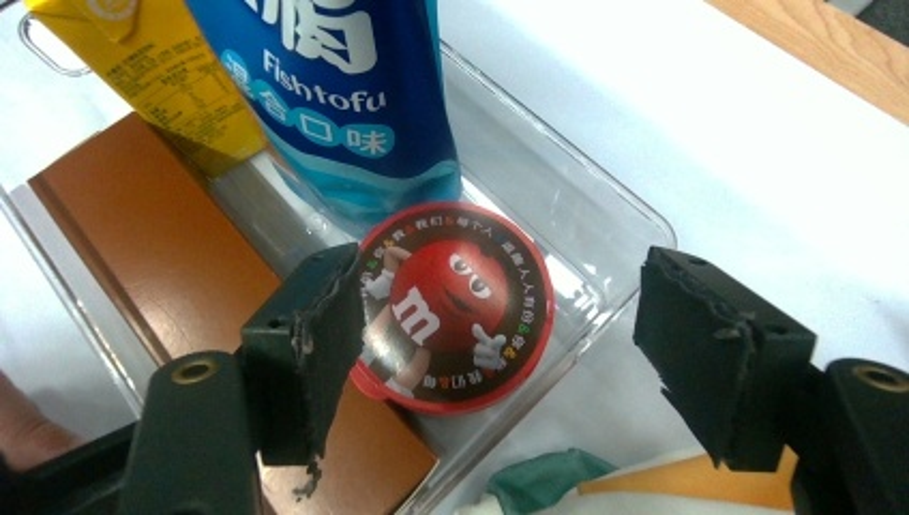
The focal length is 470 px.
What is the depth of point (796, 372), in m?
0.067
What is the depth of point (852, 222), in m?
0.228
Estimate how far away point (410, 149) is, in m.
0.135
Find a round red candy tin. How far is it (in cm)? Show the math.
Position in the image: (455, 284)
Endpoints: (448, 412), (461, 202)
Span in pixels = sqrt((461 - 448)^2 + (412 - 202)^2) = 210 px
True span: about 6.5 cm
Distance from the camera = focal length * true span / span in pixels = 470 * 6.5 / 210 = 14.5 cm
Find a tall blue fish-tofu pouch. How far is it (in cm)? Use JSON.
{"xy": [333, 65], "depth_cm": 10.6}
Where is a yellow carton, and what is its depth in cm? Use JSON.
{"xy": [133, 37], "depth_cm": 16.5}
